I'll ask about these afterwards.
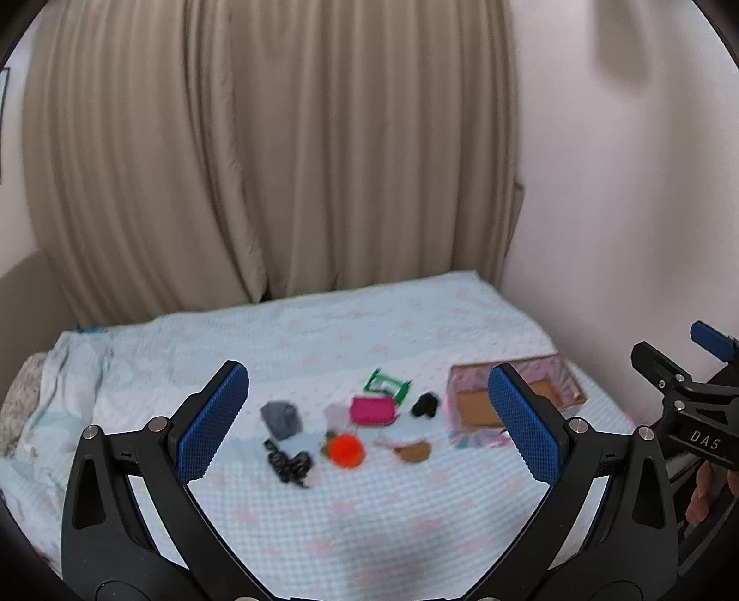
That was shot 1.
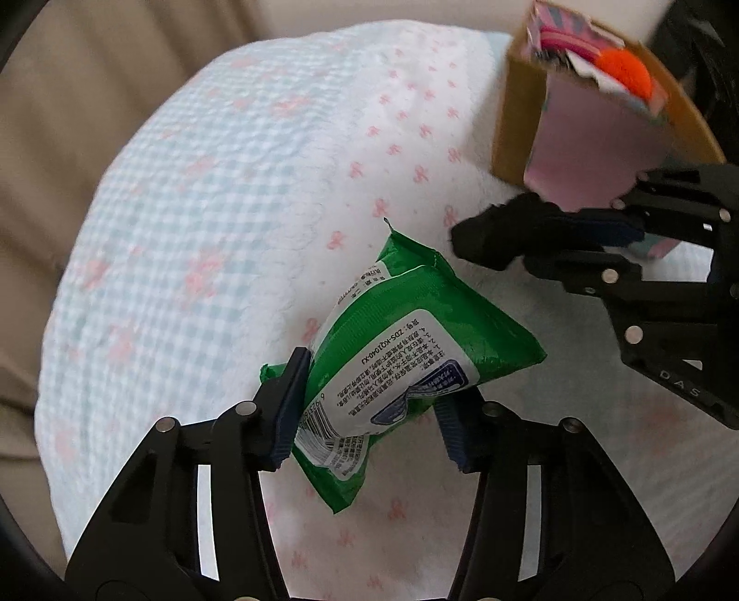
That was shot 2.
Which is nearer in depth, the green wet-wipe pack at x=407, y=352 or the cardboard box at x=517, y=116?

green wet-wipe pack

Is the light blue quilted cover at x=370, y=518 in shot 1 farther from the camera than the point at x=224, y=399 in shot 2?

yes

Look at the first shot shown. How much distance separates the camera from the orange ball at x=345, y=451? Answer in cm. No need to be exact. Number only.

50

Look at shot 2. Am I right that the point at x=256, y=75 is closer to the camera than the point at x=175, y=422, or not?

no

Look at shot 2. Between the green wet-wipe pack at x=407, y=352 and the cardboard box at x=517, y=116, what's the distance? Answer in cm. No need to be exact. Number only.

15

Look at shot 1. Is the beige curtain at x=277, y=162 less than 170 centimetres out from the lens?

yes

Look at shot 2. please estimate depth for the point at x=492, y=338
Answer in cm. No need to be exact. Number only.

9

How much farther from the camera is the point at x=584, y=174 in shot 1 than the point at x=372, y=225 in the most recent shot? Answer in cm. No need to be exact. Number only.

51

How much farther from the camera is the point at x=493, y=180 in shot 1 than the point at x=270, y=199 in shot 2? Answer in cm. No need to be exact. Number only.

87

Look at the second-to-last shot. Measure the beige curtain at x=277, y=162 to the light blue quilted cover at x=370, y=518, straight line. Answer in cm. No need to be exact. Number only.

105

